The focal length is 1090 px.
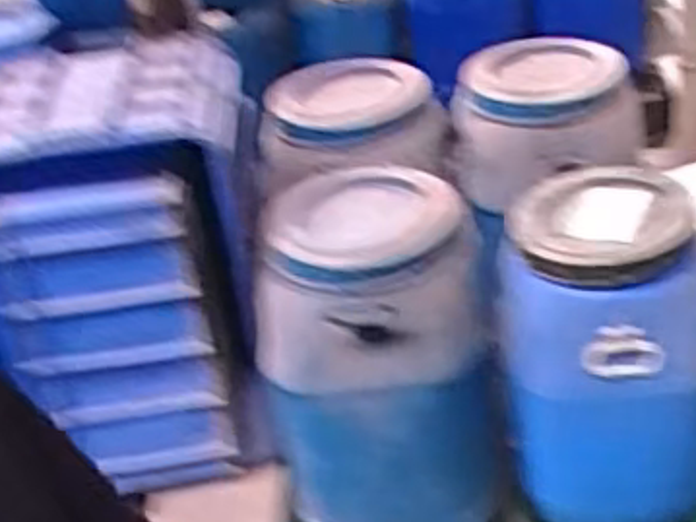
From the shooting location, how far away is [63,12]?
2.53 m

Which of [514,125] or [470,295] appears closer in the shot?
[470,295]

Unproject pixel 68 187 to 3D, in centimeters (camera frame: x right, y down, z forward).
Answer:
(-38.4, -10.1, 155.3)

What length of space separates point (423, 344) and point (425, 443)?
0.17 m

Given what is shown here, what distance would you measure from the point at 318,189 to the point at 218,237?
0.877ft

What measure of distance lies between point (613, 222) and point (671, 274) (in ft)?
0.46

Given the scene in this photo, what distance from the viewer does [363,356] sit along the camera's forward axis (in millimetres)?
1541

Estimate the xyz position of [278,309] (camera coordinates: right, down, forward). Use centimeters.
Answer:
(-9.6, 6.8, 153.8)

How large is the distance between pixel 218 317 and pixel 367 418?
260mm

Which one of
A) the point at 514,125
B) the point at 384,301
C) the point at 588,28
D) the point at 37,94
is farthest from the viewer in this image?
the point at 588,28

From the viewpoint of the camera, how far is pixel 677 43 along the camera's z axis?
8.792 feet

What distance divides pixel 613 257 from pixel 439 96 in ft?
1.91

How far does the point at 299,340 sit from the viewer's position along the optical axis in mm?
1526

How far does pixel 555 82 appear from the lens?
1.87m

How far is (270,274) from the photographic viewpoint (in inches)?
61.34

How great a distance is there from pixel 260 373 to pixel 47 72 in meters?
0.57

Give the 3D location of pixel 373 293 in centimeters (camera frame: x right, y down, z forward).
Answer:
(3.5, 4.5, 149.5)

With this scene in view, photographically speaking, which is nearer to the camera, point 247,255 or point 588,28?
point 247,255

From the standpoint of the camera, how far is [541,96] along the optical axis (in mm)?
1859

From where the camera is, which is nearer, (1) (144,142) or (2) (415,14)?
(1) (144,142)

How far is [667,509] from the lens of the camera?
67.59 inches

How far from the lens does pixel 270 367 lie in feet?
5.14

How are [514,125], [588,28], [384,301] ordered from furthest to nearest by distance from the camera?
[588,28], [514,125], [384,301]
